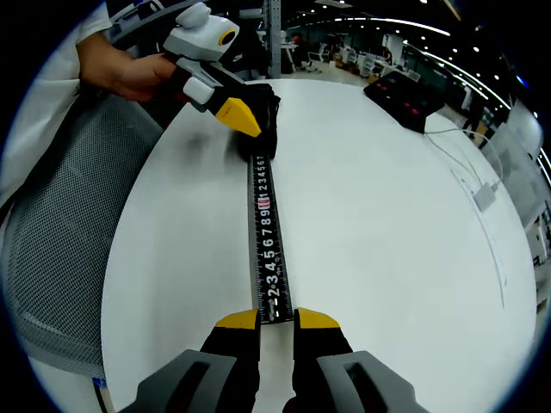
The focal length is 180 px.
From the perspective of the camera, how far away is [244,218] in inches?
6.57

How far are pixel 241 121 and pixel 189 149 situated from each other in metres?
0.112

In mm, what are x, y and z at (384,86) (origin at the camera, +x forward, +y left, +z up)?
(355, -309, 383)

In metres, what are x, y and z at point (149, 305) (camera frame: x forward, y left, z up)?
(0.121, 0.116, -0.079)

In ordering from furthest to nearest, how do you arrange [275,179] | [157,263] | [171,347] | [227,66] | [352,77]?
[352,77] > [227,66] > [275,179] > [157,263] > [171,347]

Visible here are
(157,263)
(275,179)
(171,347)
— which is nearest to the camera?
(171,347)

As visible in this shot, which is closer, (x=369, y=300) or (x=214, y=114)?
(x=369, y=300)

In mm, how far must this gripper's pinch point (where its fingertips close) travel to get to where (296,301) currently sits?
11

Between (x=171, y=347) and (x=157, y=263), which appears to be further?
(x=157, y=263)

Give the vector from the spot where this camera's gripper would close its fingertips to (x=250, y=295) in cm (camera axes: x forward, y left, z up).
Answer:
(0.6, 2.5, 0.2)

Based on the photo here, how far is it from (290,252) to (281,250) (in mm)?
14

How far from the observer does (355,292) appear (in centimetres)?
13.1

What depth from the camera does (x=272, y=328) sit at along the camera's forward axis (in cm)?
11.8

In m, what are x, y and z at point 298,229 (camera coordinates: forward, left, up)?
(0.161, -0.018, -0.010)

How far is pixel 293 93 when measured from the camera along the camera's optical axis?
362mm

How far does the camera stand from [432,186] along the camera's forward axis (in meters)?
0.190

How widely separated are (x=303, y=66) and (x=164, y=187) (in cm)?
453.8

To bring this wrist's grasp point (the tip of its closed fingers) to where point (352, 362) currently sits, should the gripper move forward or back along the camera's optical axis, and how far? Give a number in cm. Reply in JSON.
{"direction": "back", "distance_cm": 8.0}

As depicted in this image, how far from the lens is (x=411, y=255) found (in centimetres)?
14.3

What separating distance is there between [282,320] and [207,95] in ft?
0.680

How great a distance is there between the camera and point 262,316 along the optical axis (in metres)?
0.105

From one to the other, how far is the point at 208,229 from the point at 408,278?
0.637 feet

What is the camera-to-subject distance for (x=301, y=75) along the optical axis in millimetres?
2638

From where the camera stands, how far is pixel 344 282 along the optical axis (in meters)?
0.135

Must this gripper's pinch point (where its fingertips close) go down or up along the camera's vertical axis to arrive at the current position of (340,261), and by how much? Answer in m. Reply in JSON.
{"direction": "up", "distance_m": 0.025}

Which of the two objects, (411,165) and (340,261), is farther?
(411,165)

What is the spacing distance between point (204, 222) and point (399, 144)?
31.0 cm
